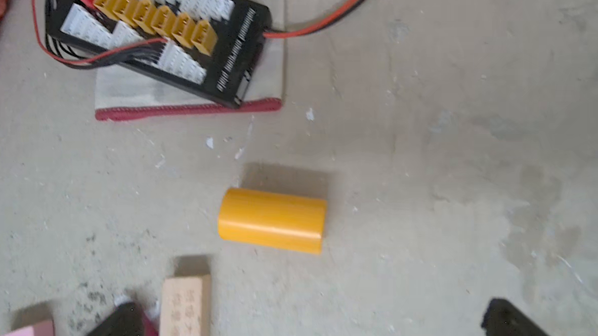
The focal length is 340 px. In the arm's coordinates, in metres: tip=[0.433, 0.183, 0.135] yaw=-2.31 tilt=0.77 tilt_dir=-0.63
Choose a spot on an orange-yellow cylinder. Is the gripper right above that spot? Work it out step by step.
Orange-yellow cylinder: pixel (266, 219)
Where the gripper would land: (329, 278)
Offset right in the image ≈ -0.033 m
Offset up in the image ≈ 0.032 m
Image right, in the arm's axes = (cos(yaw), sin(yaw)) = (cos(-2.31), sin(-2.31)) = (-0.674, -0.739)
Image up, in the arm's axes = (-sin(yaw), cos(yaw)) = (0.739, -0.674)
Move = offset right · image right + offset up · image up = -0.033 · (-0.674, -0.739) + 0.032 · (0.739, -0.674) = (0.046, 0.003) m
Target = tip + move = (0.433, 0.183) + (0.046, 0.003) = (0.479, 0.186) m
Length of the move = √(0.046² + 0.003²) = 0.046 m
Lined up (within 0.02 m)? 0.046 ≥ 0.02, so no
